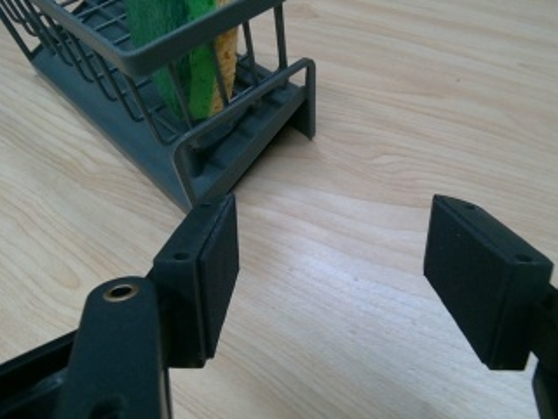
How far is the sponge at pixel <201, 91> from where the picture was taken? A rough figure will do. 18 cm
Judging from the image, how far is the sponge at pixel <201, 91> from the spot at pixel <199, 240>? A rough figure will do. 12 cm
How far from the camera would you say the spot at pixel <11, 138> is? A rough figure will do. 28 cm
